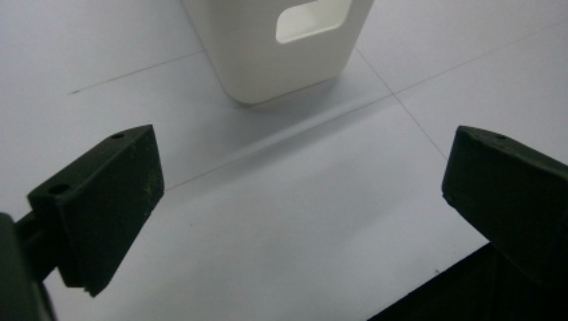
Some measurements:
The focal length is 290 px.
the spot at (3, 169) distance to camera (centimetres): 16.3
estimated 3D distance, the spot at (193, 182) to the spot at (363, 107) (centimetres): 12.2
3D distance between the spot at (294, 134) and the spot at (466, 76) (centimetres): 14.3
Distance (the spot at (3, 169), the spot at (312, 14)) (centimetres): 22.7
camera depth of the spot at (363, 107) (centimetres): 20.0
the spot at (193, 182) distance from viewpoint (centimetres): 16.8
